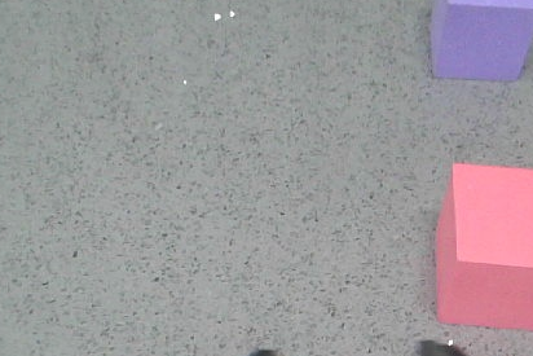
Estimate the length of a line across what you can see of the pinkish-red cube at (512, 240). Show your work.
Physical span ≈ 8.3 cm
Edge pixels: (505, 328), (518, 168)
Apparent span = √((518 - 505)² + (328 - 168)²) = 161 px
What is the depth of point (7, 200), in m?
0.371
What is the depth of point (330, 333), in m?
0.330
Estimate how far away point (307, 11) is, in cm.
48.9
